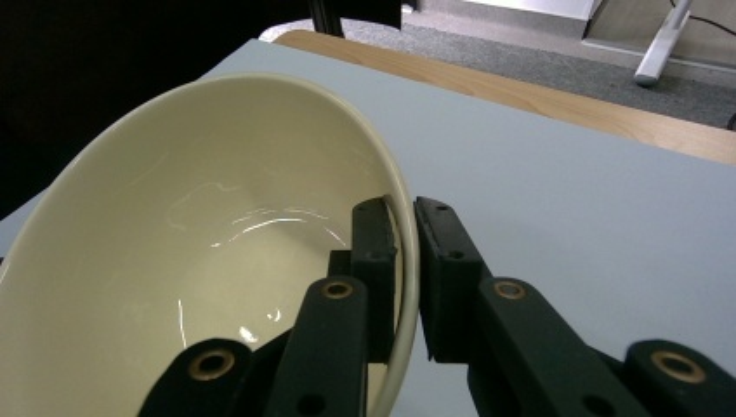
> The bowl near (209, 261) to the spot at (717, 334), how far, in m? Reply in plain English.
Going straight from the bowl near (209, 261) to the spot at (717, 334) covers 0.271m.
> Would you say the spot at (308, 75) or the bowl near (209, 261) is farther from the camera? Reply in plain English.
For the spot at (308, 75) versus the bowl near (209, 261), the deeper object is the spot at (308, 75).
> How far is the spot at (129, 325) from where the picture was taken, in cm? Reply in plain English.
The spot at (129, 325) sits 16.1cm from the camera.
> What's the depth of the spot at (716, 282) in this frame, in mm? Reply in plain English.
The spot at (716, 282) has a depth from the camera of 222mm.
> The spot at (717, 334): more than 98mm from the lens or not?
Yes.
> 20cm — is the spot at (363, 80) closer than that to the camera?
No.
